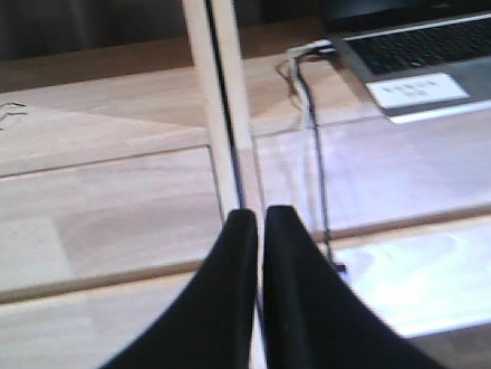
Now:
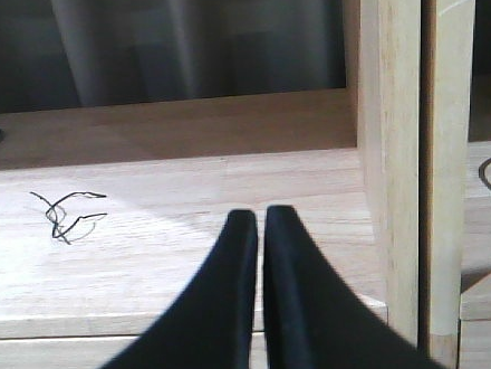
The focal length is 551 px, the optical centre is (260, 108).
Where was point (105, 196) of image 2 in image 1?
[24, 105]
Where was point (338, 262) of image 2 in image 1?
[182, 115]
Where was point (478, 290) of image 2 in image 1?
[259, 117]
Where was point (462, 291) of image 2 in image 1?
[250, 118]
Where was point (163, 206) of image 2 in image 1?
[68, 106]
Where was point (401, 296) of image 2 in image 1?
[213, 121]
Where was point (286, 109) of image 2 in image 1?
[158, 49]
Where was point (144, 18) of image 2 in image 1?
out of view
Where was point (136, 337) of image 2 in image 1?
[54, 169]
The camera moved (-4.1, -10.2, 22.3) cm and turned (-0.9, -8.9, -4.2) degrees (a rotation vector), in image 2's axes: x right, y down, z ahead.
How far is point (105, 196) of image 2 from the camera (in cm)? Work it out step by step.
Match in image 1: (24, 105)
Lens distortion: small
Without the rotation = (24, 105) rotated by (0.9, 8.9, 4.2) degrees = (121, 83)
Parallax in y = 83 − 196 = -113 px
Pixels from centre = 83 − 108 = -25 px
Depth = (focal length × move down − pixels from centre × move ahead) / parallax = (551 × (-10.2) − (-25) × 22.3) / (-113) = (-5620.2 − (-557.5)) / (-113) = -5062.7 / (-113) = 44.8 cm
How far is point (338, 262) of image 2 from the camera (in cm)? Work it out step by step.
Match in image 1: (182, 115)
Lens distortion: small
Without the rotation = (182, 115) rotated by (0.9, 8.9, 4.2) degrees = (268, 104)
Parallax in y = 104 − 262 = -158 px
Pixels from centre = 104 − 108 = -4 px
Depth = (focal length × move down − pixels from centre × move ahead) / parallax = (551 × (-10.2) − (-4) × 22.3) / (-158) = (-5620.2 − (-89.2)) / (-158) = -5531 / (-158) = 35.0 cm
